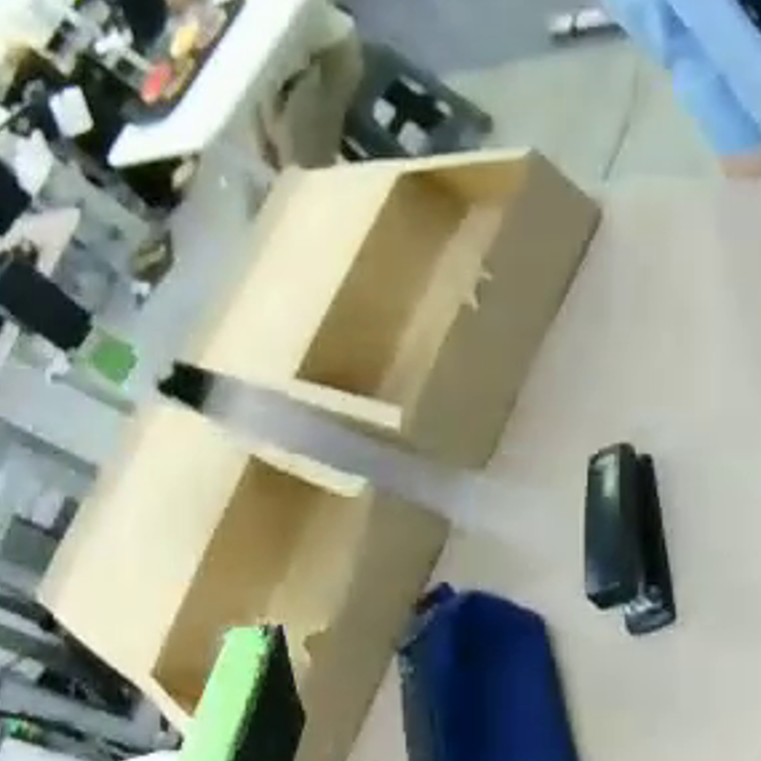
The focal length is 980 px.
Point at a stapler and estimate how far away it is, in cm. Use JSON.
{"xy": [623, 508], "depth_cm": 57.9}
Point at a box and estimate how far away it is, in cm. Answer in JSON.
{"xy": [399, 295], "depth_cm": 88.8}
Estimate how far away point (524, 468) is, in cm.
71.2
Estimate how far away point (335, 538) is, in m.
0.834
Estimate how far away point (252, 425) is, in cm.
102.7
